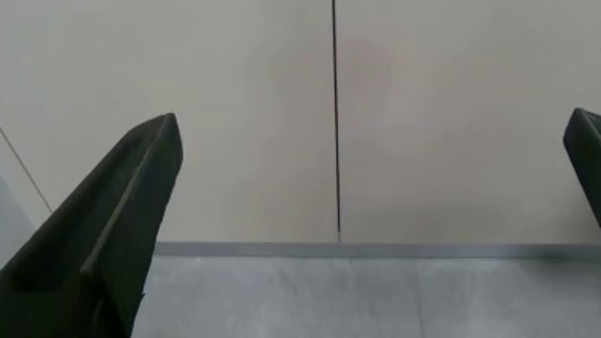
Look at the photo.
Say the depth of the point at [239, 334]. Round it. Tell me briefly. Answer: The camera is separated from the point at [239, 334] by 81 centimeters.
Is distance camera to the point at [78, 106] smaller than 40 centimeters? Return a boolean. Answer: false
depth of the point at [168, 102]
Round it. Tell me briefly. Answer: Measured from the camera, the point at [168, 102] is 60 centimeters away.
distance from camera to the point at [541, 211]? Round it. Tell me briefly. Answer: The point at [541, 211] is at a depth of 71 centimeters.
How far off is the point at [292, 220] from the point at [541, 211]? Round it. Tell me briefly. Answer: distance from the point at [541, 211] to the point at [292, 220] is roughly 35 centimeters
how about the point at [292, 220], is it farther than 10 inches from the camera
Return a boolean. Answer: true
